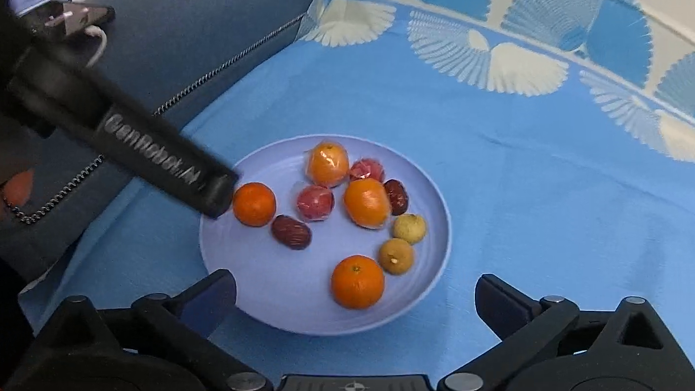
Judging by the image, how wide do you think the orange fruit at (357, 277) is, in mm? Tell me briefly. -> The orange fruit at (357, 277) is roughly 37 mm across.
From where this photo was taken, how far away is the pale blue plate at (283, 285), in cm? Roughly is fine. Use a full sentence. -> The pale blue plate at (283, 285) lies at roughly 27 cm from the camera.
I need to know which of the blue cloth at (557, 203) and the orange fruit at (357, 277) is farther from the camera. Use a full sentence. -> Checking the blue cloth at (557, 203) against the orange fruit at (357, 277), the farther from the camera turns out to be the blue cloth.
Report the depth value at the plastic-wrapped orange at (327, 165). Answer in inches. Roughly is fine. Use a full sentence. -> The plastic-wrapped orange at (327, 165) lies at roughly 12 in from the camera.
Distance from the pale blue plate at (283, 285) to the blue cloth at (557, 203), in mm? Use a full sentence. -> A straight line from the blue cloth at (557, 203) to the pale blue plate at (283, 285) would be 273 mm long.
